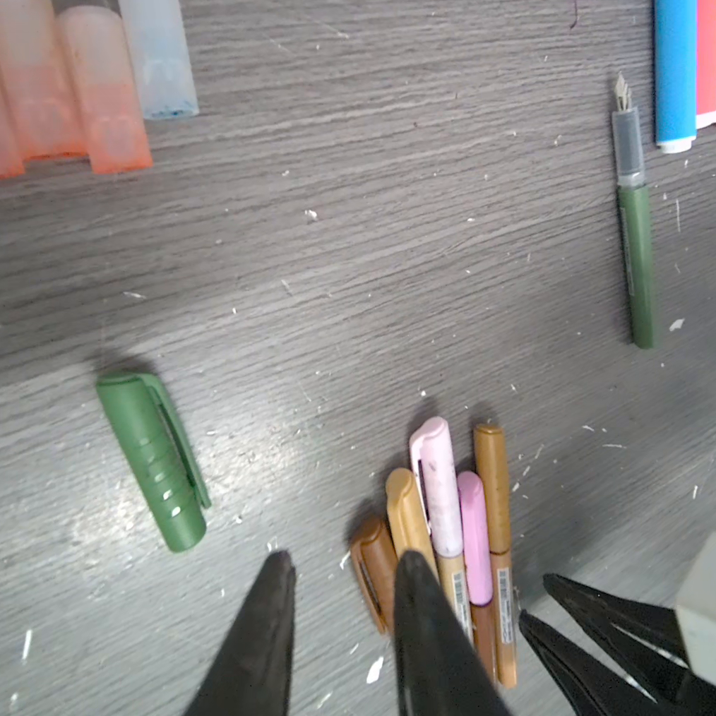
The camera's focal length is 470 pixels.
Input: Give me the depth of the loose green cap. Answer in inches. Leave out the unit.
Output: 6
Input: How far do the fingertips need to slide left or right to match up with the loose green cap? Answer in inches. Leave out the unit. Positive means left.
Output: +2
